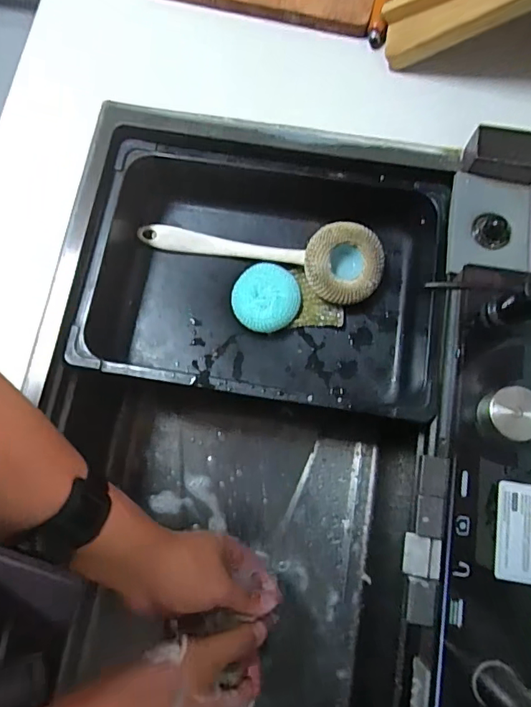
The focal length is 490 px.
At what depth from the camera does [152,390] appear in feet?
2.033

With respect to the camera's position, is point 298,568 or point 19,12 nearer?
point 298,568

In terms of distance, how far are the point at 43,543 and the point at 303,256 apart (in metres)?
0.367

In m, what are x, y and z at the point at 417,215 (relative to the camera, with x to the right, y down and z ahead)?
(0.162, -0.148, 0.518)

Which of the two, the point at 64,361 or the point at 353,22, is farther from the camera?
the point at 353,22

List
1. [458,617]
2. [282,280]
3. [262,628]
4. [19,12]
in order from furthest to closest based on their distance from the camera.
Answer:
[19,12]
[282,280]
[262,628]
[458,617]

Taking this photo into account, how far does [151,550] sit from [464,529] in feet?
0.788

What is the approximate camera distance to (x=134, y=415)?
2.042ft

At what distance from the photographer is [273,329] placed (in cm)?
55.0

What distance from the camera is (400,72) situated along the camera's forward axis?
1.657 ft

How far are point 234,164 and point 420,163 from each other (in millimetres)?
189

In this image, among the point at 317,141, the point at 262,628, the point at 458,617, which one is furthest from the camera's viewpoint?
the point at 317,141

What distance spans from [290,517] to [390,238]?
356 mm

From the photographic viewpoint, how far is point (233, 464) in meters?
0.618

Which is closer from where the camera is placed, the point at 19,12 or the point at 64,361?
the point at 64,361

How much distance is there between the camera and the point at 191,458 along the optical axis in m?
0.619

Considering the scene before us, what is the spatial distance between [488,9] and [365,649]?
66.5 cm

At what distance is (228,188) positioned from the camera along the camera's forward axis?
0.537 meters

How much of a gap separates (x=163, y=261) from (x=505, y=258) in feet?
1.185

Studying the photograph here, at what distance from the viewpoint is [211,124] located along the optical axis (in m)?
0.497

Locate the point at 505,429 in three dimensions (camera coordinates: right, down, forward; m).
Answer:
(0.178, 0.056, 0.361)

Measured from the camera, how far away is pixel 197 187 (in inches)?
21.08

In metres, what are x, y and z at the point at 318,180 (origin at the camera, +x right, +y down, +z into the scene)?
(0.055, -0.182, 0.509)
